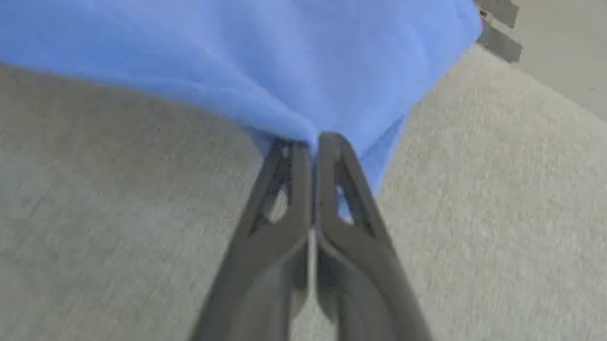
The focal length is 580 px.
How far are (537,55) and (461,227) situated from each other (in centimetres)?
70.0

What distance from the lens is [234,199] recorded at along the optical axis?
196 millimetres

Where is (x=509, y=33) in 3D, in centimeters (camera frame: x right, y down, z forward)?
(30.2, -20.0, 83.8)

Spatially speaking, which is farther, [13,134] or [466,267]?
[466,267]

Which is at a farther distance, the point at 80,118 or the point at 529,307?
the point at 529,307

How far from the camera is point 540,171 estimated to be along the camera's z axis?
0.836 ft

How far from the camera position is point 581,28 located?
0.883m

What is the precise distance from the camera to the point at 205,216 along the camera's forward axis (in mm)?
190

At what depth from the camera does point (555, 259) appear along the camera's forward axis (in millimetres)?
236

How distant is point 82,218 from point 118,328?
1.33 inches

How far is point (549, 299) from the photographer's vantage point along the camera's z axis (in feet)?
0.743

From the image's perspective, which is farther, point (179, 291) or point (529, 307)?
point (529, 307)

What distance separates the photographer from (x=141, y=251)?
17.8 centimetres

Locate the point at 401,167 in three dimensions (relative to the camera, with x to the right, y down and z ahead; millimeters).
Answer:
(38, -1, 226)

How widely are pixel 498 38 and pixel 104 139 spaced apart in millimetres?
733

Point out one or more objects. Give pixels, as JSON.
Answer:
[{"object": "blue fabric", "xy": [352, 37]}]

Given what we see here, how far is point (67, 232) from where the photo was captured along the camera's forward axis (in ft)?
0.565

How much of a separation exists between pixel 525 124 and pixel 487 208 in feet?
0.184
